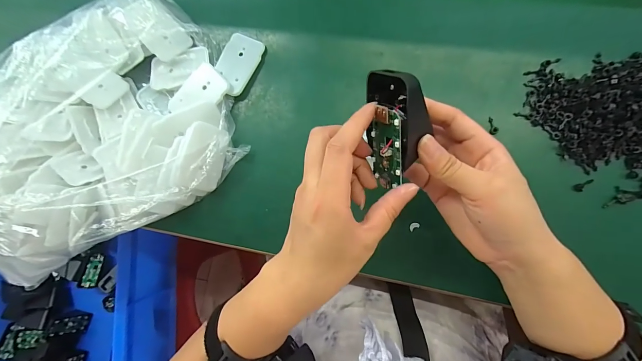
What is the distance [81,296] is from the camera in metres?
0.584

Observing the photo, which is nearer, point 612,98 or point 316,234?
point 316,234

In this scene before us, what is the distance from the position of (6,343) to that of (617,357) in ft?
2.972

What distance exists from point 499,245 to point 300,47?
271mm

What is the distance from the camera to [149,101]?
13.48 inches

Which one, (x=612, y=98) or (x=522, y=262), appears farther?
(x=612, y=98)

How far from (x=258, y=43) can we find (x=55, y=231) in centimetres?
29.4

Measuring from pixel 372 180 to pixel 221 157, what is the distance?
0.553 feet

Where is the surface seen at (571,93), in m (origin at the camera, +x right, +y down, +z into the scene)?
(0.232, -0.081, 0.277)

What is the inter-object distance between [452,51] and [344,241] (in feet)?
0.775

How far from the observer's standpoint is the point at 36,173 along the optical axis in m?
0.304

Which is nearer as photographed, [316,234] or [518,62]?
[316,234]

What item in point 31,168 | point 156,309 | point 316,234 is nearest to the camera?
point 316,234

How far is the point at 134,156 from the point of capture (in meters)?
0.304

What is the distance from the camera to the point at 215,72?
0.330 m

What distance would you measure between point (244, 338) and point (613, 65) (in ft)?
1.340

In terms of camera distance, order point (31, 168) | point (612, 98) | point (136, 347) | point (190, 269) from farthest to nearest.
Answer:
point (190, 269), point (136, 347), point (31, 168), point (612, 98)

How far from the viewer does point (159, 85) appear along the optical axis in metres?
0.340

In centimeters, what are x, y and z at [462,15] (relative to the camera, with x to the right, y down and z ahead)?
(14.4, -16.9, 30.5)

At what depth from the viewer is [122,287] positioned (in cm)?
46.8

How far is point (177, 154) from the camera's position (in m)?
0.306

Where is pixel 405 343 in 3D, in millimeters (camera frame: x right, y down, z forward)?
(81, 158, 289)

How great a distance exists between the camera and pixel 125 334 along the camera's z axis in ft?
1.511
